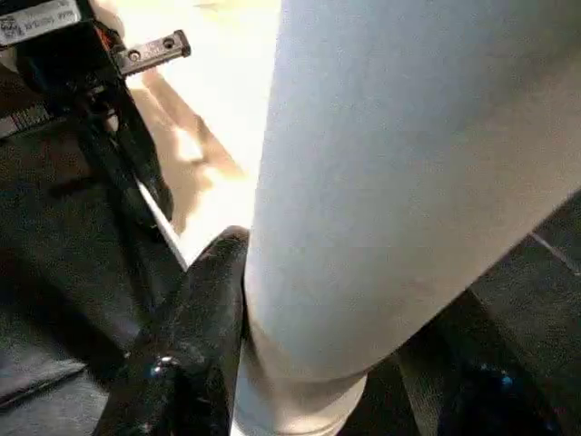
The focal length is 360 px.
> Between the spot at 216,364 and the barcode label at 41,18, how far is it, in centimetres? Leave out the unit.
15.6
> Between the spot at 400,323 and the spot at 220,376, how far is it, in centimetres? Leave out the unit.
3.5
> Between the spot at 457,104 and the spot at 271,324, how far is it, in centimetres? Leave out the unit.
5.4
